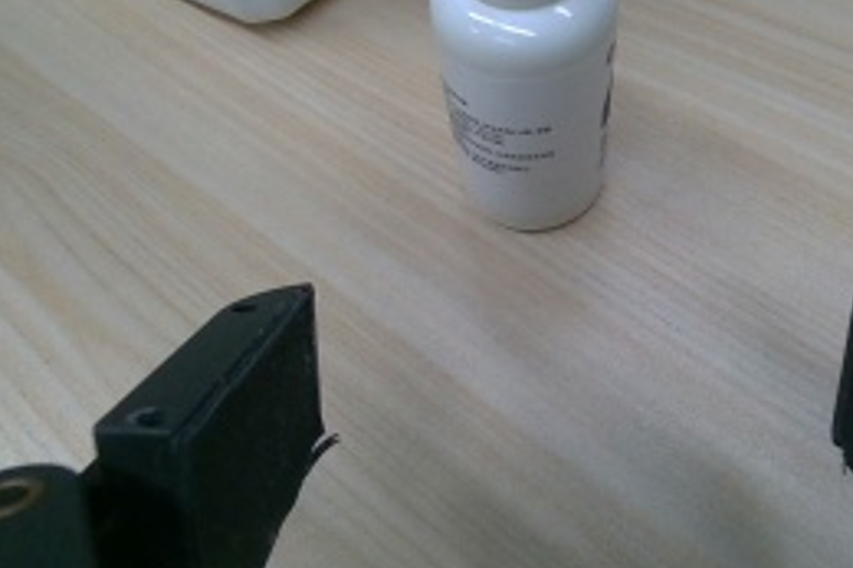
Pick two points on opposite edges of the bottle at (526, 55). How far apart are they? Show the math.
Physical span ≈ 2.8 cm
Opposite edges: (441, 55), (611, 55)
Span in the image = 611 − 441 = 170 px
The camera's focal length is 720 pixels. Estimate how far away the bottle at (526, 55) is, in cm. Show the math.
Distance = focal length × physical span / span in the image = 720 × 2.8 / 170 = 11.9 cm
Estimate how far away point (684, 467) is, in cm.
12.6
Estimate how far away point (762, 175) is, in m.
0.156
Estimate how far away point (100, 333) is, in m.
0.146
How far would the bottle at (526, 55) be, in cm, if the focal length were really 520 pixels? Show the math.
Distance = focal length × physical span / span in the image = 520 × 2.8 / 170 = 8.6 cm
